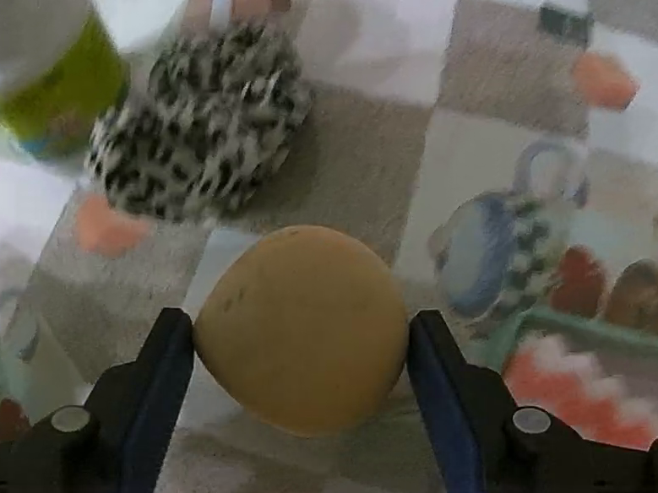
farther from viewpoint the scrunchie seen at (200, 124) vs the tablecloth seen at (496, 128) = tablecloth
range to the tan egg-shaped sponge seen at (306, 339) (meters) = 0.111
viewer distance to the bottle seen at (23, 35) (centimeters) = 13.3
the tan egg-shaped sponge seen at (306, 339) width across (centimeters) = 4.7
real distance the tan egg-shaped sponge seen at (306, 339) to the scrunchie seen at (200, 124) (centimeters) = 6.9
